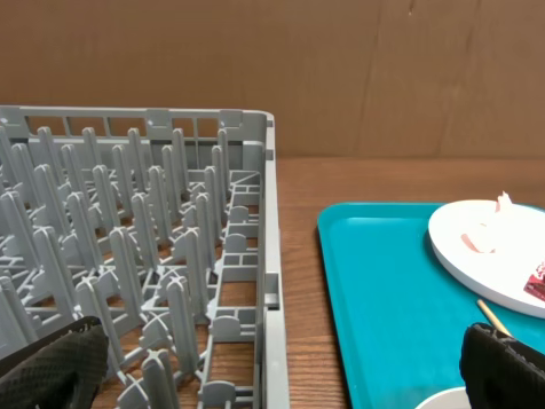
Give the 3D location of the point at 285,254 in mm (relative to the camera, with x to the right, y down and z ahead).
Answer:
(14, 53, 392)

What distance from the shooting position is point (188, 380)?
25.9 cm

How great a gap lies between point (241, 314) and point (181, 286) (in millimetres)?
98

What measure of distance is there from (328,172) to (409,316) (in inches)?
11.62

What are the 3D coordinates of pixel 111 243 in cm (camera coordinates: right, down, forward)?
(-11.2, 2.7, 26.4)

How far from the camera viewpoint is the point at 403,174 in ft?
1.859

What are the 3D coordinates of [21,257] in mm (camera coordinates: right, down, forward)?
(-241, 51, 362)

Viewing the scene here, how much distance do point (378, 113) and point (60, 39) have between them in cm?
47.5

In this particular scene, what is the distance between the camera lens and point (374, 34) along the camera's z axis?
0.526 metres

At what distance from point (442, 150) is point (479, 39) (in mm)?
177

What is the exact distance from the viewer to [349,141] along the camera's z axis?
61.0 centimetres

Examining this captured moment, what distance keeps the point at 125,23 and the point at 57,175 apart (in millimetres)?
225

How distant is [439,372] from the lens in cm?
26.8

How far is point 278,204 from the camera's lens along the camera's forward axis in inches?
19.09

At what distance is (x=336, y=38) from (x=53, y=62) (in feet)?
1.326

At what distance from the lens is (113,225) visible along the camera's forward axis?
387mm

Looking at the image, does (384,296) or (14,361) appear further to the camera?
(384,296)

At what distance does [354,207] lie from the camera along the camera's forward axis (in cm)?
45.1

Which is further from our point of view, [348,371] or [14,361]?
[348,371]

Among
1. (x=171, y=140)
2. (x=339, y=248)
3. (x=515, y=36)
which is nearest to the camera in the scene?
(x=339, y=248)

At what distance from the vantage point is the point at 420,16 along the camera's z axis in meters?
0.515

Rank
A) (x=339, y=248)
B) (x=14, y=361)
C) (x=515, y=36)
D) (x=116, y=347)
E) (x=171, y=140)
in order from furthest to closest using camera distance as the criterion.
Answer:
(x=515, y=36) → (x=171, y=140) → (x=339, y=248) → (x=116, y=347) → (x=14, y=361)

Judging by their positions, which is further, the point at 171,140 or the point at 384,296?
the point at 171,140
